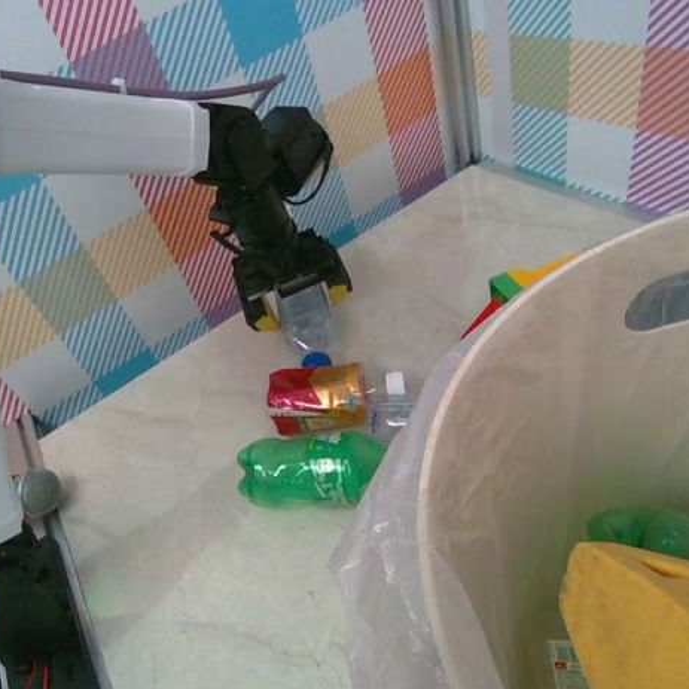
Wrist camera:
the bin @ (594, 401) distance (gripper tips)	0.22 metres.
fingertip plane to the green bottle @ (331, 468)	0.33 metres.
fingertip-to-green bottle @ (331, 468) lateral offset	Right by 0.05 metres.
